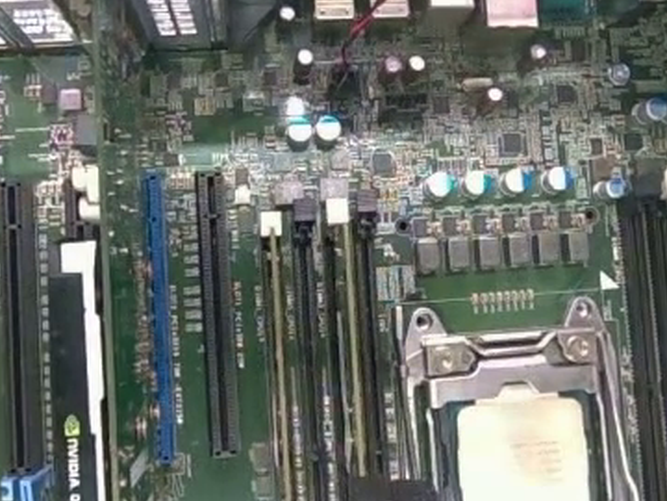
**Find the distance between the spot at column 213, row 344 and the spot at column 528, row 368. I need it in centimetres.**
About 10.3 centimetres, straight-line.

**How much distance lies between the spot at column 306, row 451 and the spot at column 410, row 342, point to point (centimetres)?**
Looks like 4.9 centimetres.

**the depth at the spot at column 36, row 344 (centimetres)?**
The depth is 23.2 centimetres.

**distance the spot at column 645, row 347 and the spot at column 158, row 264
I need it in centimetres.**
Roughly 16.6 centimetres in a straight line.

